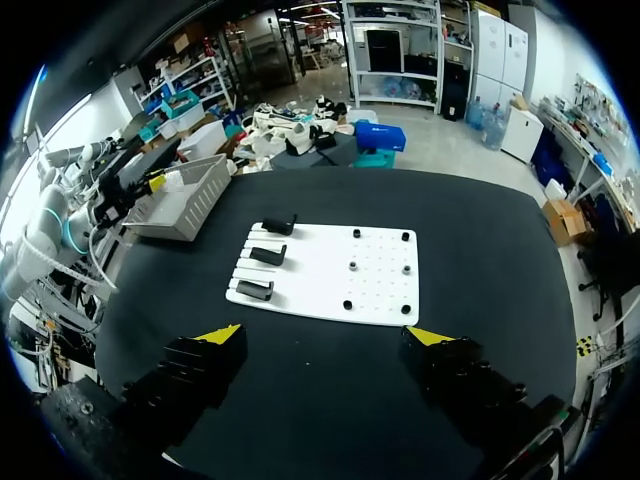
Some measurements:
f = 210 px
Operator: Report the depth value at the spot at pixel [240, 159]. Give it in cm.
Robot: 105.8 cm
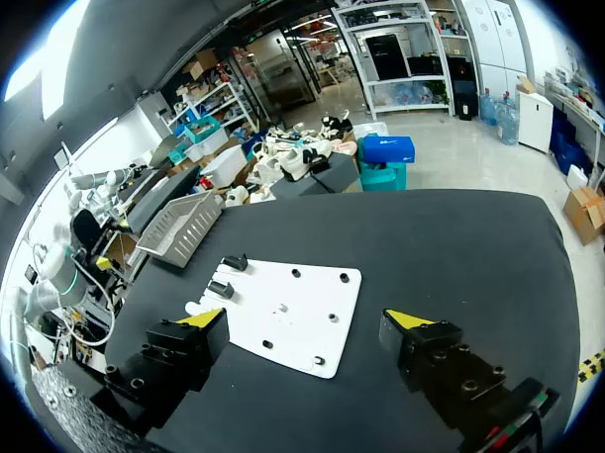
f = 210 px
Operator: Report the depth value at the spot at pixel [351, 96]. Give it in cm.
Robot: 382.1 cm
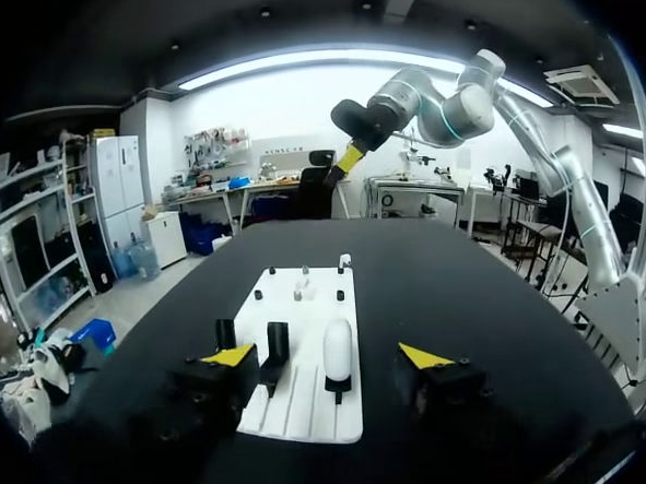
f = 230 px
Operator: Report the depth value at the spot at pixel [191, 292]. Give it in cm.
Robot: 36.4 cm
